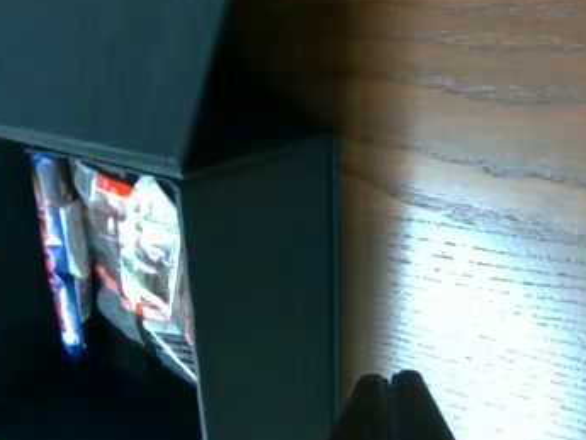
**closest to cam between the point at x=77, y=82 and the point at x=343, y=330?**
Closer: the point at x=77, y=82

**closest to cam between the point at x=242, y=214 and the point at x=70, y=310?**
Closer: the point at x=242, y=214

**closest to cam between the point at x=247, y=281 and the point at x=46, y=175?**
Closer: the point at x=247, y=281

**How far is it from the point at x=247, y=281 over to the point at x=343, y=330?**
They're about 74 millimetres apart.

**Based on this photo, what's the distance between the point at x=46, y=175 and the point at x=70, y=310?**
The distance is about 80 millimetres.

